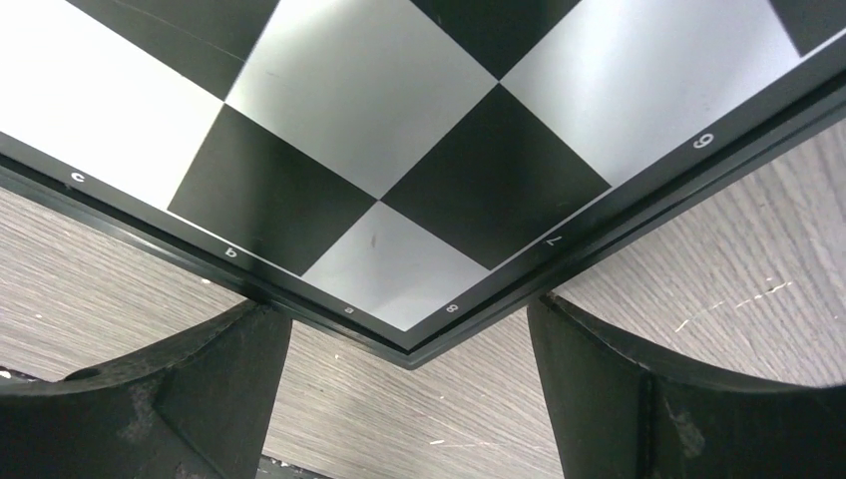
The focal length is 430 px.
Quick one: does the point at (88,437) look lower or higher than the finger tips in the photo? Lower
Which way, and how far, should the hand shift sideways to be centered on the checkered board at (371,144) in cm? Left: 0.8 cm
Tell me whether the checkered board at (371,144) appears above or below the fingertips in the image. Above
